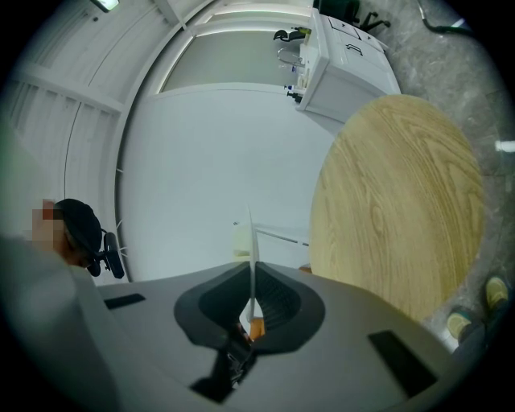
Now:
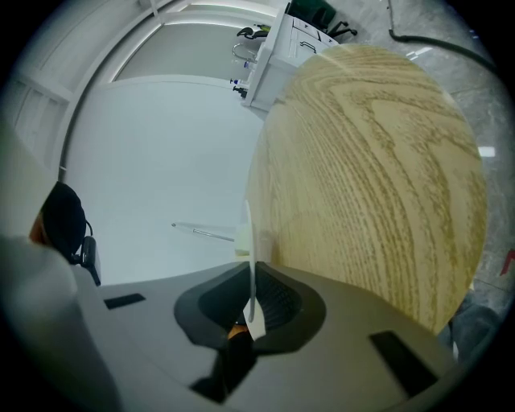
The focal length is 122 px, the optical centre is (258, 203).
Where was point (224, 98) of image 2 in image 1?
[277, 103]
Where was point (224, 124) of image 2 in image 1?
[278, 128]
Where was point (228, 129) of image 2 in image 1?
[283, 134]
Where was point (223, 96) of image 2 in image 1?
[275, 102]
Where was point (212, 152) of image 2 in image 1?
[267, 156]
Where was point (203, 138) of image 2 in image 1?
[258, 143]
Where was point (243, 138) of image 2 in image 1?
[297, 143]
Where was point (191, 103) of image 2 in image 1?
[244, 109]
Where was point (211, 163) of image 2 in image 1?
[265, 167]
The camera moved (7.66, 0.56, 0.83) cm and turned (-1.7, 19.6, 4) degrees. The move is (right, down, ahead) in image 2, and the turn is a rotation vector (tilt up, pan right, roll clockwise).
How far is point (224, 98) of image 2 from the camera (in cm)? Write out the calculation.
In image 1: (277, 103)
Lens distortion: too large to triangulate
Estimated depth ≈ 74.3 cm
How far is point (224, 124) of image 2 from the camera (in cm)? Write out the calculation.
In image 1: (278, 128)
Lens distortion: too large to triangulate
Estimated depth ≈ 77.6 cm
